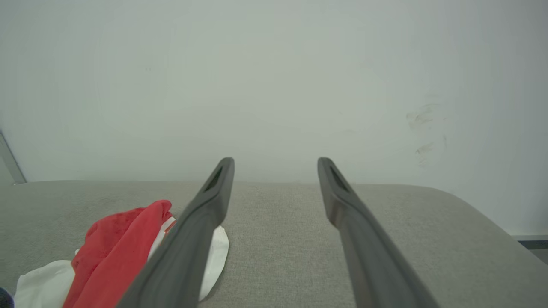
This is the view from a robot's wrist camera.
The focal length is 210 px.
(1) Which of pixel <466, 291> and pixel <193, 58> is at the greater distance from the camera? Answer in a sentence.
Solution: For pixel <466, 291> versus pixel <193, 58>, the deeper object is pixel <193, 58>.
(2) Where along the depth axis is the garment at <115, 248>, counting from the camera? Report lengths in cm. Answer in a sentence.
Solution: From the lens, the garment at <115, 248> is about 21.5 centimeters away.
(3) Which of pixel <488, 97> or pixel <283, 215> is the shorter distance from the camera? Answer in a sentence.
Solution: When pixel <488, 97> and pixel <283, 215> are compared by distance to the camera, the closer is pixel <283, 215>.
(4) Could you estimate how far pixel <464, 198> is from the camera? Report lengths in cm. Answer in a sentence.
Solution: By my estimate, pixel <464, 198> is 62.5 centimeters from the camera.
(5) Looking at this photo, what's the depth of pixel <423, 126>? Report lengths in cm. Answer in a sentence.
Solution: The image puts pixel <423, 126> at a depth of 55.8 centimeters.
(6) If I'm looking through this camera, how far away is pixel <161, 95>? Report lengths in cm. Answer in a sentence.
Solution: Pixel <161, 95> sits 59.1 centimeters from the camera.
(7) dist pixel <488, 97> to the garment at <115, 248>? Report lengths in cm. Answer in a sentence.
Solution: The 3D distance between pixel <488, 97> and the garment at <115, 248> comes to 82.5 centimeters.
